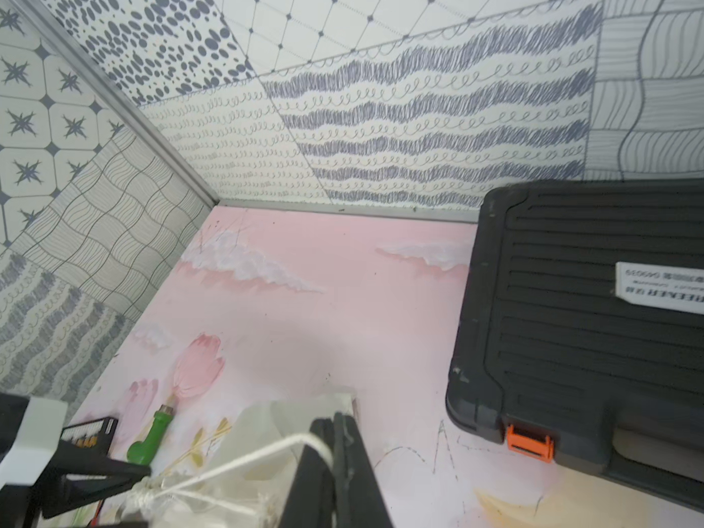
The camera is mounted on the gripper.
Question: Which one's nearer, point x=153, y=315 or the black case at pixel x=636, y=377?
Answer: Looks like the black case at pixel x=636, y=377.

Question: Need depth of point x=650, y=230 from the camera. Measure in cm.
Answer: Point x=650, y=230 sits about 35.1 centimetres away.

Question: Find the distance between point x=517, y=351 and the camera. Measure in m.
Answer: Estimated at 0.337 metres.

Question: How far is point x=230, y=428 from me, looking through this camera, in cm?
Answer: The depth is 50.3 centimetres.

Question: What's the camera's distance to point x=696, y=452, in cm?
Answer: About 31.2 centimetres from the camera.

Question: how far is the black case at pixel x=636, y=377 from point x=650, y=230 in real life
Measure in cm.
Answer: About 14.2 centimetres apart.

